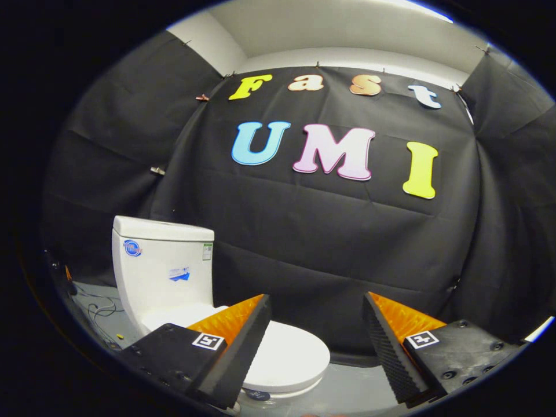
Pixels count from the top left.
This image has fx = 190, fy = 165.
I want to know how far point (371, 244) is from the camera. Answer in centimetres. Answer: Approximately 69.6 cm
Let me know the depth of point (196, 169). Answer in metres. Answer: Approximately 1.158 m
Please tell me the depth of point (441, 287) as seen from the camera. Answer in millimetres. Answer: Approximately 523 mm
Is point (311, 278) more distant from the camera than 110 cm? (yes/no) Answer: No
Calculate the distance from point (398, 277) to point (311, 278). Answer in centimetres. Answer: Approximately 37.1 cm
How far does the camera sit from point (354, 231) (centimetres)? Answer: Approximately 73.6 cm
